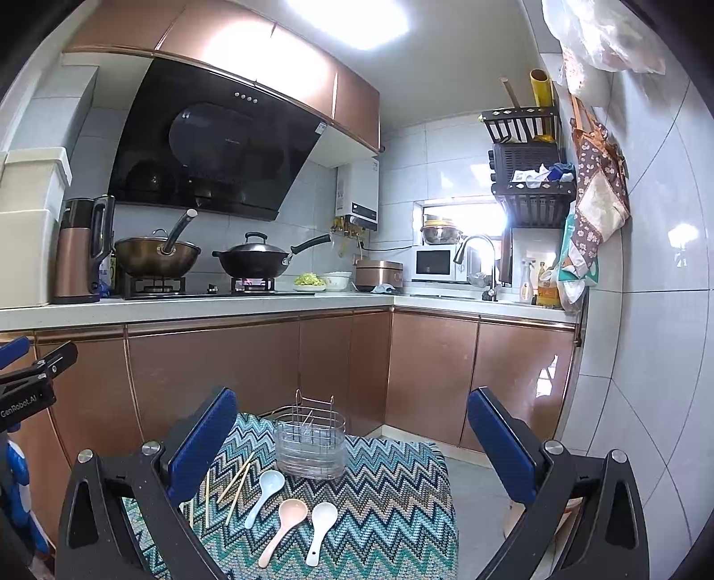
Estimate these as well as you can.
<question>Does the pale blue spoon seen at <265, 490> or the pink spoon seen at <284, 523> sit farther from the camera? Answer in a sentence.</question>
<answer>The more distant is the pale blue spoon.</answer>
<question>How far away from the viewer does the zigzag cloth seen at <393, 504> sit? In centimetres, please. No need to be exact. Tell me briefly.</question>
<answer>Somewhere near 41 centimeters.</answer>
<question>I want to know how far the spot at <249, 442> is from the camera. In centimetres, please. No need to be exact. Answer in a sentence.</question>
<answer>It's roughly 59 centimeters from the lens.</answer>
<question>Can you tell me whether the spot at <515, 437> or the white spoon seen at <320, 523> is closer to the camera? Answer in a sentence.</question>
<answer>The nearer one is the spot at <515, 437>.</answer>
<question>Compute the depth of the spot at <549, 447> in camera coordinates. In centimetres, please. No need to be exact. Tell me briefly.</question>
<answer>Close to 7 centimeters.</answer>
